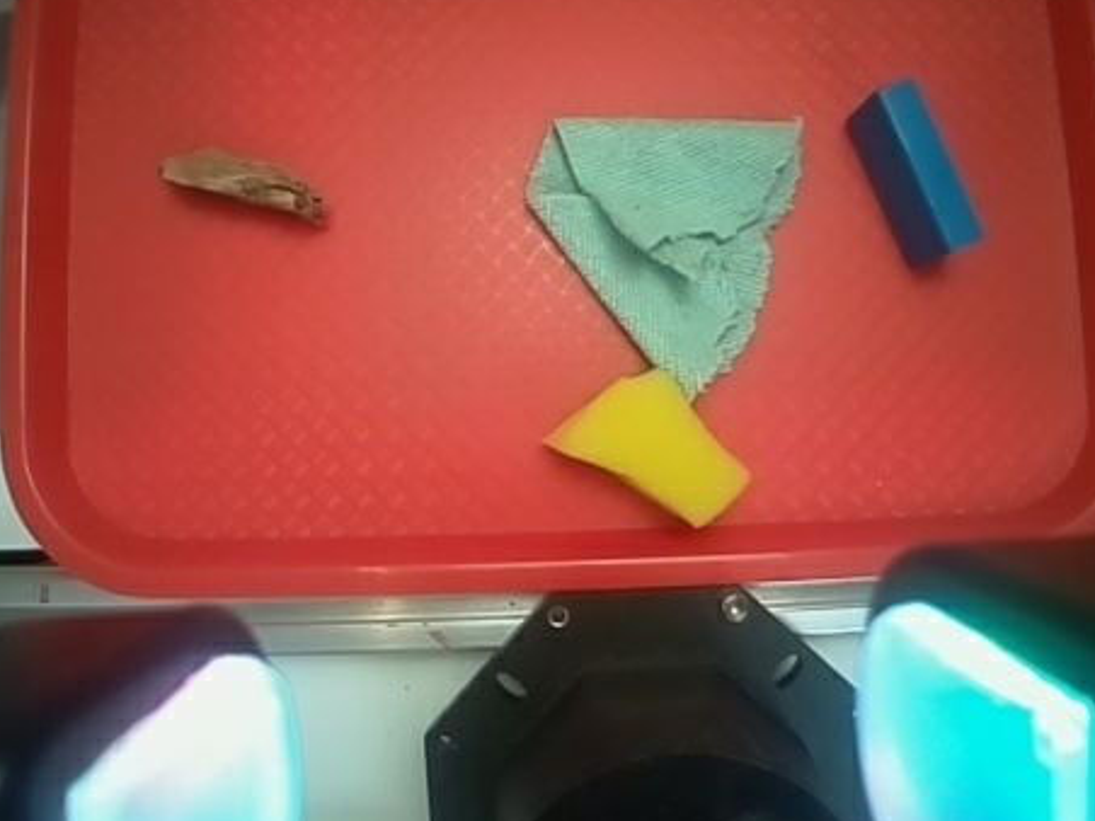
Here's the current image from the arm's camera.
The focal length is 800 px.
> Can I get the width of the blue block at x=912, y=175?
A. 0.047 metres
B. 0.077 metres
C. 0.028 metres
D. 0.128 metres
C
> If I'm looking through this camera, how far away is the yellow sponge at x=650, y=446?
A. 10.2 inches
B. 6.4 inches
A
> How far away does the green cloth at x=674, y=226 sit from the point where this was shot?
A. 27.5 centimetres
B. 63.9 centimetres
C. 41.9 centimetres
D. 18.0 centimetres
A
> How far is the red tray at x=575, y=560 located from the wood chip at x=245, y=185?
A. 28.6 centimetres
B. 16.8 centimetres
B
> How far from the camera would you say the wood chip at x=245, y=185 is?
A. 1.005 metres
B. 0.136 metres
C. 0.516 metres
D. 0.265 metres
D
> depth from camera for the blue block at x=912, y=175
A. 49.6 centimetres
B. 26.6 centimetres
B
